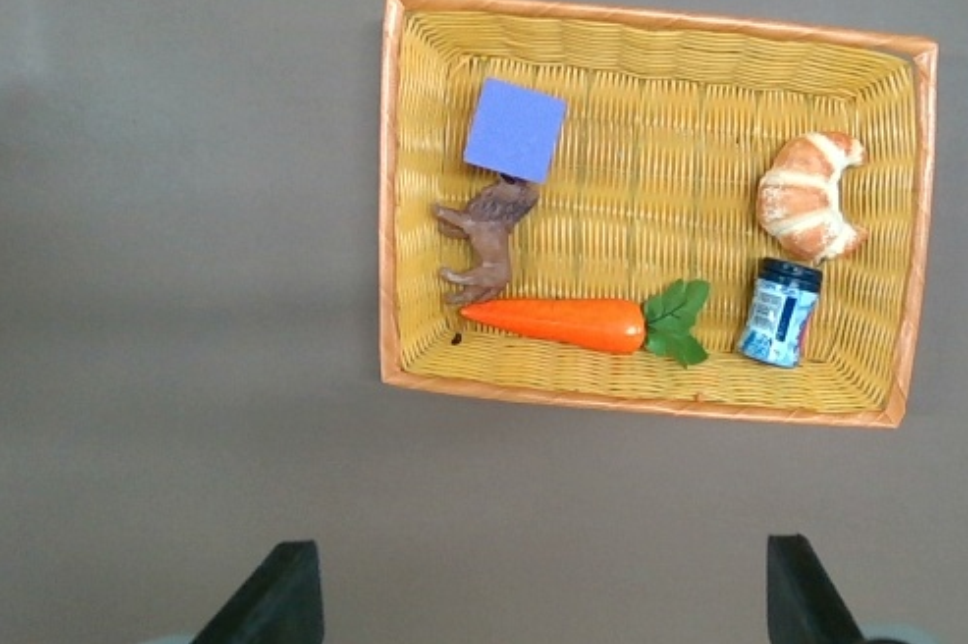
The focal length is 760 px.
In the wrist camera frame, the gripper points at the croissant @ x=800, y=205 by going up.
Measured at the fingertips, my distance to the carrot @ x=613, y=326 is forty-two centimetres.
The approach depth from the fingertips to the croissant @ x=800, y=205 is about forty-one centimetres.
